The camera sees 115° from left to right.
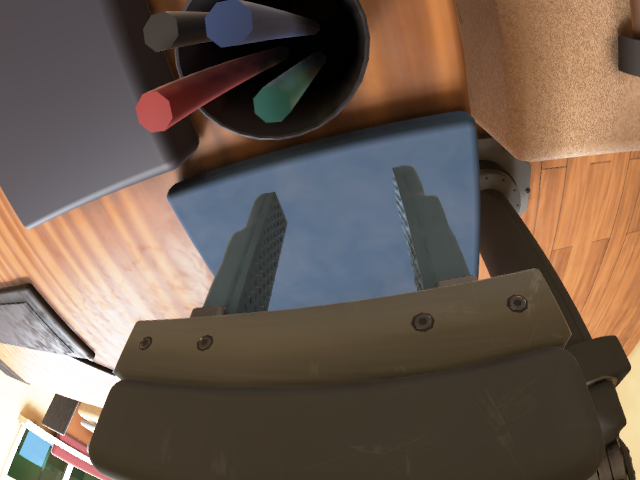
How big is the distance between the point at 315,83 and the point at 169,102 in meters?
0.200

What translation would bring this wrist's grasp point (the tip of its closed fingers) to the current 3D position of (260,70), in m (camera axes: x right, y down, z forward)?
(-0.040, -0.068, -0.002)

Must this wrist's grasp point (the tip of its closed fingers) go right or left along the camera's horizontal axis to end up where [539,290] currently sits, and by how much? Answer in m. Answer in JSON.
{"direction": "right", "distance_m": 0.039}

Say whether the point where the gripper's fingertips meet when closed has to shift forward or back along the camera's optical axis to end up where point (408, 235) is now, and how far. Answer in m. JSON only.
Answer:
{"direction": "back", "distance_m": 0.046}

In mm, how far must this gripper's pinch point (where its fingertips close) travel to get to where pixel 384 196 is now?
130

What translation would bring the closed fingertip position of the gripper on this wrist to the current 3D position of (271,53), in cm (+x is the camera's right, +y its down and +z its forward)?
(-3.8, -9.2, 1.6)

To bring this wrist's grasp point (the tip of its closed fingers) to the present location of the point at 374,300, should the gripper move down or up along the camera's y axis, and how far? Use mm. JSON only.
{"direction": "down", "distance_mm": 34}

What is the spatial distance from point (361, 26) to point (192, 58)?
0.085m

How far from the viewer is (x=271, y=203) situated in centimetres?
14.5

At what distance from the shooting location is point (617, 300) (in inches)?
55.39

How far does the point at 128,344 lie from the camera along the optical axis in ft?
0.251

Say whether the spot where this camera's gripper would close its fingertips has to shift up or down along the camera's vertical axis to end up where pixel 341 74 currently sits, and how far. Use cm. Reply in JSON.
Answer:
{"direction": "up", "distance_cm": 11.3}

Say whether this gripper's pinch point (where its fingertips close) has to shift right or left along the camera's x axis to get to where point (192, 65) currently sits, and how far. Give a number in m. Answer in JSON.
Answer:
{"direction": "left", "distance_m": 0.073}

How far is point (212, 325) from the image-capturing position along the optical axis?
0.247 feet

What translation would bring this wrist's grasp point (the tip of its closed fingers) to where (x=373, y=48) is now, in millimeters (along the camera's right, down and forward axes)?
(35, -133, 70)

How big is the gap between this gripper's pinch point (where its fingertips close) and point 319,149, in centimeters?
11.5

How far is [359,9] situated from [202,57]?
9.0 centimetres

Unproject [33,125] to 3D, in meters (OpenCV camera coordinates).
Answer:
(-0.285, -0.114, 0.212)

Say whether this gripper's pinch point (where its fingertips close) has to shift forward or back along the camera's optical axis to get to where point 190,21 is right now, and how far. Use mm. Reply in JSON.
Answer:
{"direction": "back", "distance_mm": 81}

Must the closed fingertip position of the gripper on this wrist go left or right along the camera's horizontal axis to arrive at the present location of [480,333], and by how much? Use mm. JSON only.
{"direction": "right", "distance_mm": 23}
